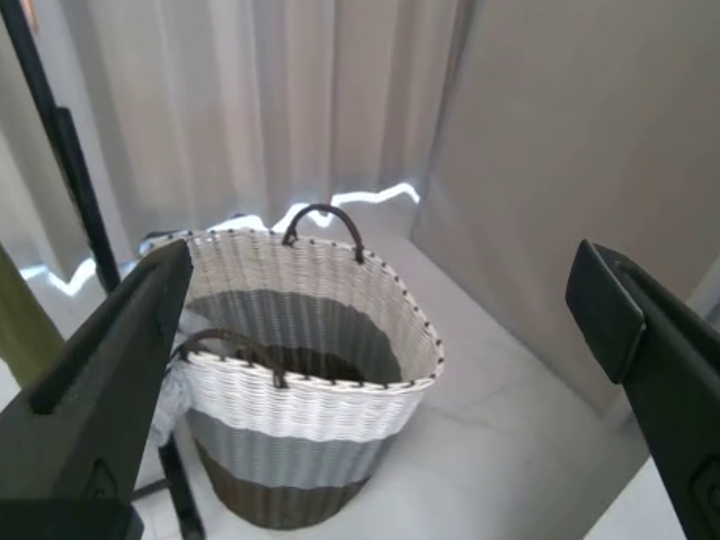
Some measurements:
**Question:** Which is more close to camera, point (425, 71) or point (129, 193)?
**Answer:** point (129, 193)

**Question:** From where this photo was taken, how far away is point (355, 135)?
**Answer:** 5.6 ft

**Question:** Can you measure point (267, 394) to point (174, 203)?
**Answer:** 3.3 ft

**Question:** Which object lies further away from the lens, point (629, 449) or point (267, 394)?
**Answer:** point (629, 449)

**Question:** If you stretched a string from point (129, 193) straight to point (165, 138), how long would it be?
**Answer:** 0.6 ft

